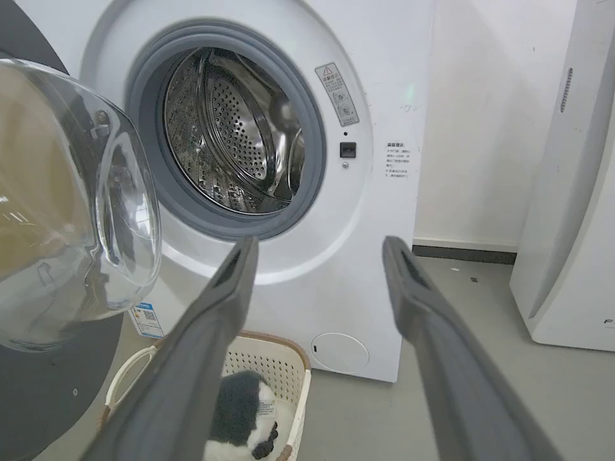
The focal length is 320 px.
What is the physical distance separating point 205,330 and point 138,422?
0.95 inches

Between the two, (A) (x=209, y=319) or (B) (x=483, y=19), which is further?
(B) (x=483, y=19)

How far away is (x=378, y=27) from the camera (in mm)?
343

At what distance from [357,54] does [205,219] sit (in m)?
0.376

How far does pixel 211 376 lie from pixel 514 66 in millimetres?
936

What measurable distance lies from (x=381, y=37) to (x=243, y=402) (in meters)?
0.539

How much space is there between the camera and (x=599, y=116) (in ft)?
1.539

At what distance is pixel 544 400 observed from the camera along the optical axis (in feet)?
1.896

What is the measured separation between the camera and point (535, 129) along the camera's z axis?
0.767 m

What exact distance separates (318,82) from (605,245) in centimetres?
56.6

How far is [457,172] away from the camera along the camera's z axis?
872 mm

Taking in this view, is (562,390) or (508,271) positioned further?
(508,271)

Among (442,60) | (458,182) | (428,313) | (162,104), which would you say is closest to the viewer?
(428,313)

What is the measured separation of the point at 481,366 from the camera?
6.4 centimetres

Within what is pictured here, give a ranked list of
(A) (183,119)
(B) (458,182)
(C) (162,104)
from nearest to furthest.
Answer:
(C) (162,104), (A) (183,119), (B) (458,182)

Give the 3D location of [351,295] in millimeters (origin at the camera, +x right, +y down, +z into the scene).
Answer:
(75, 110, 532)

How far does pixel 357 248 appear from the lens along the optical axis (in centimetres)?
48.5

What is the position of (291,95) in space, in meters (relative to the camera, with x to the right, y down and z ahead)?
(-0.021, -0.180, 0.417)

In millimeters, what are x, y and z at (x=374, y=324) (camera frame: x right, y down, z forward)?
(118, 165, 551)

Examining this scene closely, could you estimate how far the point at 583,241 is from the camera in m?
0.534

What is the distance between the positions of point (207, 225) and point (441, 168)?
0.659 m

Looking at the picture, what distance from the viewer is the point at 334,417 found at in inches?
23.29
